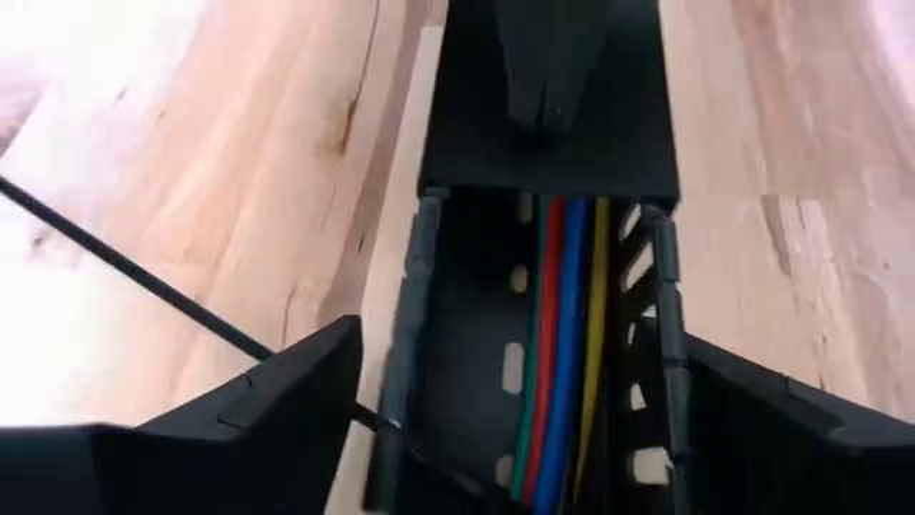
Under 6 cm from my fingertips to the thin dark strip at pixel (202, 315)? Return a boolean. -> False
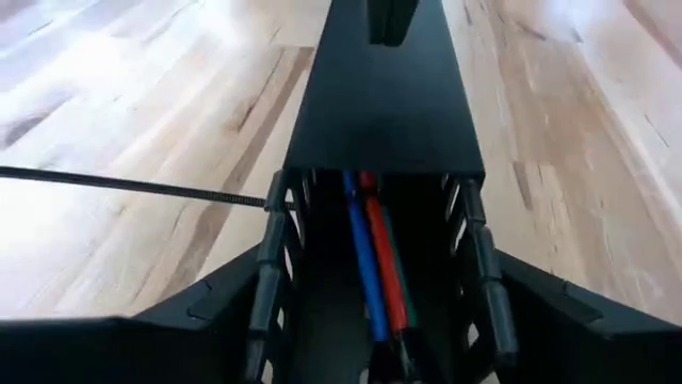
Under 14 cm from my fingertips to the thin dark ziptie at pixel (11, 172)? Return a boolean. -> False
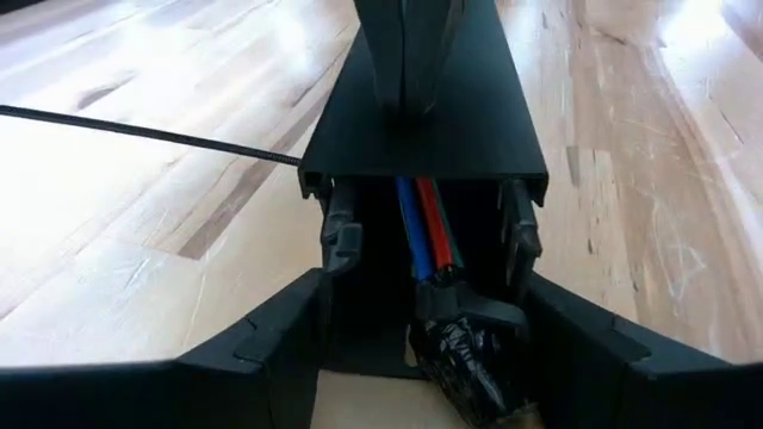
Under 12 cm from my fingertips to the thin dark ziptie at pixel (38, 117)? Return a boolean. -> False
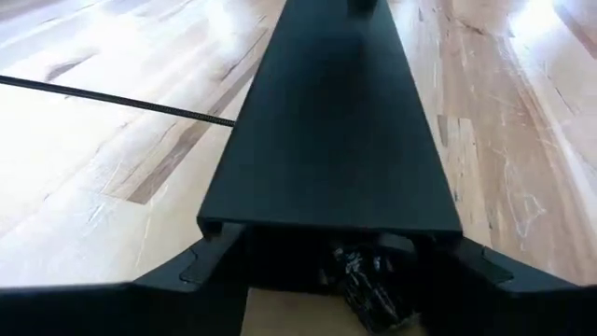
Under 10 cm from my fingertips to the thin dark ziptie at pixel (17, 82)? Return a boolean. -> False
